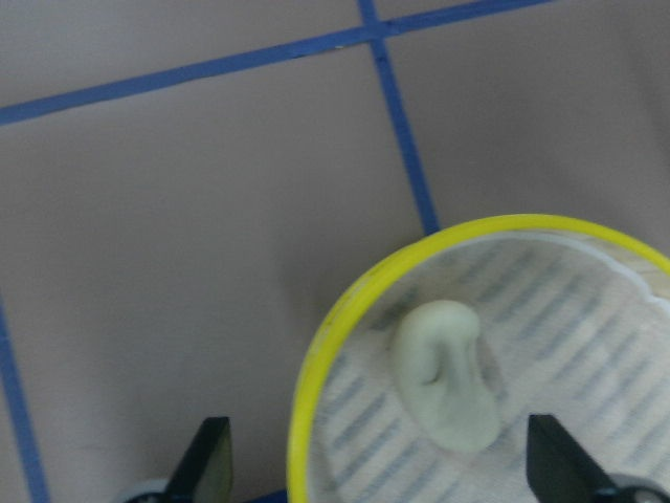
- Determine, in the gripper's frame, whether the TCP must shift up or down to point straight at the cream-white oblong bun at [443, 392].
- down
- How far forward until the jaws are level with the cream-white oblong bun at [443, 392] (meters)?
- 0.083 m
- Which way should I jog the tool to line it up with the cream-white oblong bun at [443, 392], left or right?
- right
